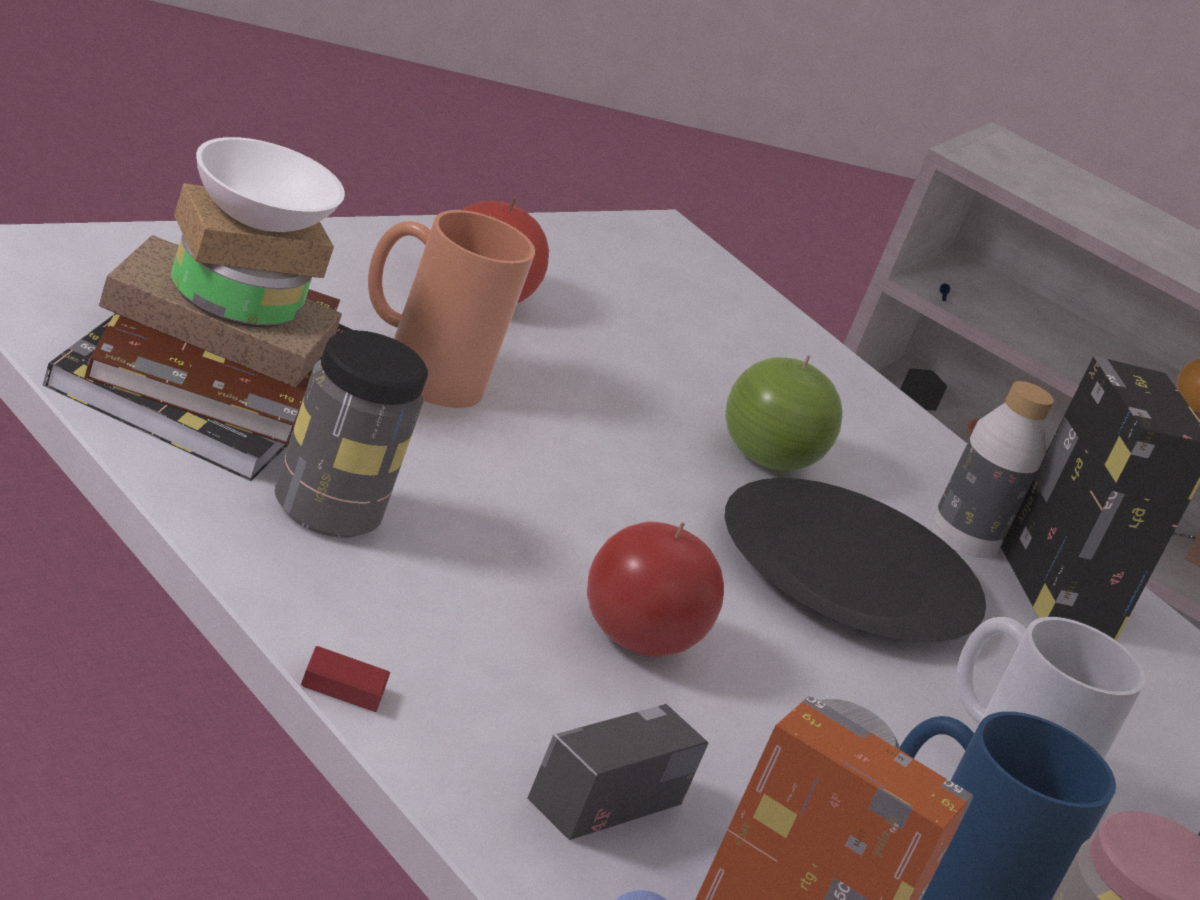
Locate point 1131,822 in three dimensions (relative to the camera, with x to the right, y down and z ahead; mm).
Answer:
(265, 186, 1244)

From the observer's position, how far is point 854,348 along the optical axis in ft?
9.034

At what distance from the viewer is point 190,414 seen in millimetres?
1511

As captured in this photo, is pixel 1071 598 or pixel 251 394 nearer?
pixel 251 394

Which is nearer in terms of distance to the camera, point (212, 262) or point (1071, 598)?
point (212, 262)

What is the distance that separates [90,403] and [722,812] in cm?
46.2

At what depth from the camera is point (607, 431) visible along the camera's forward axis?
1.716 metres

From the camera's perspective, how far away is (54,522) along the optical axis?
2905mm

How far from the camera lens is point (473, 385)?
5.473ft

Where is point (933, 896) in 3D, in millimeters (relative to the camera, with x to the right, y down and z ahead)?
(178, 238, 1331)

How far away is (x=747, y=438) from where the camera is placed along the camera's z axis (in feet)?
5.643

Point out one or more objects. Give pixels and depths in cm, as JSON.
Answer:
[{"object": "block", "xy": [345, 678], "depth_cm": 133.6}]

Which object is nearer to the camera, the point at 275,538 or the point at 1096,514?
the point at 275,538

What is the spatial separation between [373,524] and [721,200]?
3.083 meters

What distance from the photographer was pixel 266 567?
1427 millimetres

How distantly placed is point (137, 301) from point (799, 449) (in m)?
0.464

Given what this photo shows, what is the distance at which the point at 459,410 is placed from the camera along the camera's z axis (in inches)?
65.74

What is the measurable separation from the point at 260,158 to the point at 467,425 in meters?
0.225
